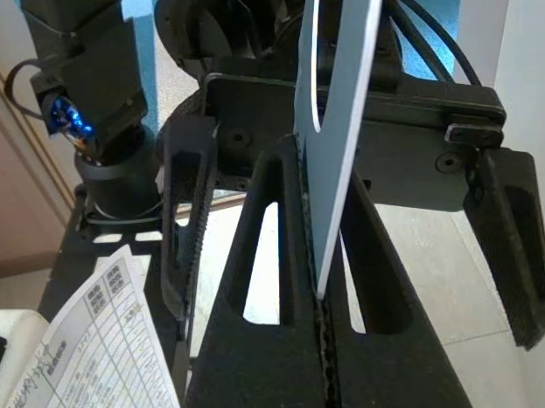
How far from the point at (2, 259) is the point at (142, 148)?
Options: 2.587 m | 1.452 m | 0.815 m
0.815 m
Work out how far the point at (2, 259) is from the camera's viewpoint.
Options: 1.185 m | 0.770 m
1.185 m
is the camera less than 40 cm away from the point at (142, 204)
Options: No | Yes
No
